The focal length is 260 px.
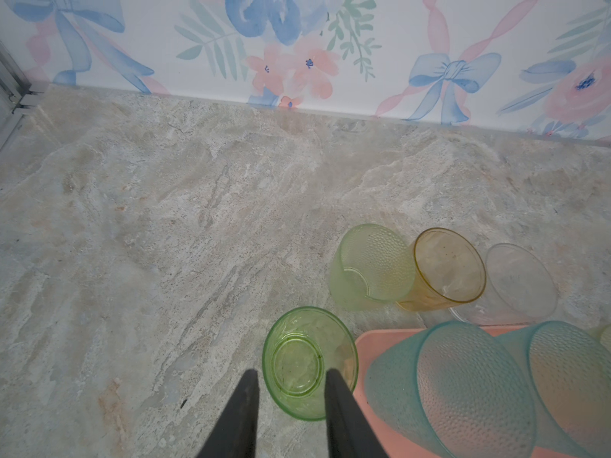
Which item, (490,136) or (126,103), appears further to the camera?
(490,136)

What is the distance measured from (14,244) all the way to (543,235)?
694 millimetres

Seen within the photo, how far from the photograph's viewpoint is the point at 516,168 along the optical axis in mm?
473

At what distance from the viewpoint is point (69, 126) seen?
13.65 inches

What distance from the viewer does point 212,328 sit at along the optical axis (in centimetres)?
26.2

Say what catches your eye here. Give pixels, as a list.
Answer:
- green glass [310,348]

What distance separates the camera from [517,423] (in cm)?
16.1

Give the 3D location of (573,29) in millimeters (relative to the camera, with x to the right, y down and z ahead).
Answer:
(399, -279, 411)

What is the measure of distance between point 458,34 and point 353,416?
1.665 ft

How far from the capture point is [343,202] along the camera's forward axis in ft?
1.211

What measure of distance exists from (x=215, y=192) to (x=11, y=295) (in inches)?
8.88

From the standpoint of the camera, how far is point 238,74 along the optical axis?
1.368 ft

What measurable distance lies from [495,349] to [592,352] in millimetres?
79

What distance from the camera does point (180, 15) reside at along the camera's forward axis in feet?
1.144

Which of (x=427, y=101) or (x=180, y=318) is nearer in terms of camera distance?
(x=180, y=318)

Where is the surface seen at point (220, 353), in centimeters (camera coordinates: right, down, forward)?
(-8.6, 11.7, 25.2)

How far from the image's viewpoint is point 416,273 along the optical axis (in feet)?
0.802

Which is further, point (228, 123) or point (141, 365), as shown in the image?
point (228, 123)
